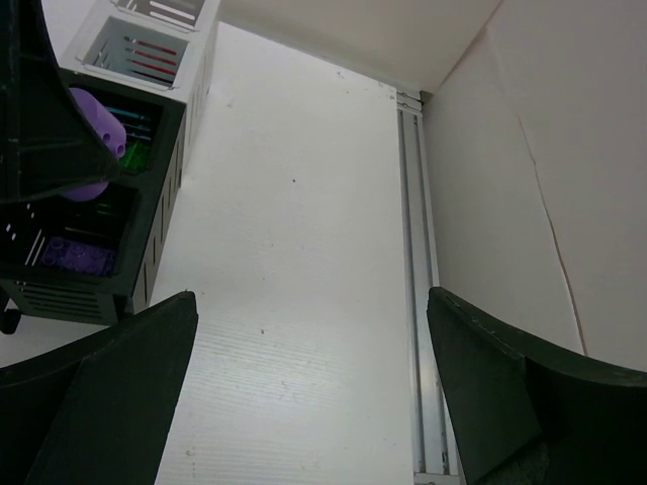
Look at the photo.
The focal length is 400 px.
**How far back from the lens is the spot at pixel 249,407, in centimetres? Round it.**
37

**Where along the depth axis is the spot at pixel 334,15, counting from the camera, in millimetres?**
659

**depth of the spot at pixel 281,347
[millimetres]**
414

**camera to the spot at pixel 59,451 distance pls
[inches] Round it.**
3

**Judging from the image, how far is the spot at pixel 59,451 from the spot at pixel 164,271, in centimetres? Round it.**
36

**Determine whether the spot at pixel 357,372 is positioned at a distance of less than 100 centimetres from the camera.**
yes

